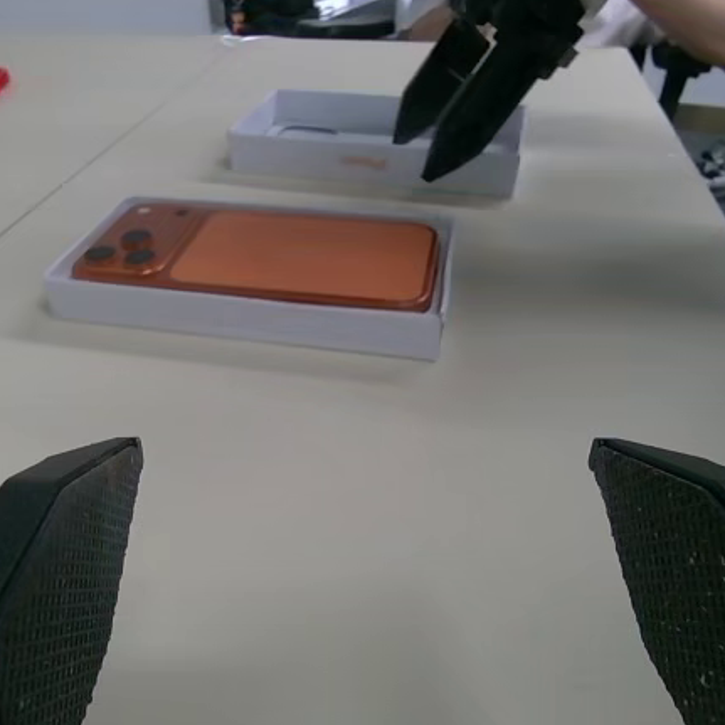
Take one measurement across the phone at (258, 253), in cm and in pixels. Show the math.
Physical size ≈ 15.5 cm
Opposite edges: (97, 239), (437, 269)
Size in pixels = √((437 − 97)² + (269 − 239)²) = 341 px
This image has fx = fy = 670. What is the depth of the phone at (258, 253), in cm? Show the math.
Distance from the camera = focal length × physical size / size in pixels = 670 × 15.5 / 341 = 30.5 cm
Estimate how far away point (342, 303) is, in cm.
26.6
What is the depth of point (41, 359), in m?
0.273
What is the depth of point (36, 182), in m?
0.414
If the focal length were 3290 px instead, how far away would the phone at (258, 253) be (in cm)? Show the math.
Distance from the camera = focal length × physical size / size in pixels = 3290 × 15.5 / 341 = 149.5 cm
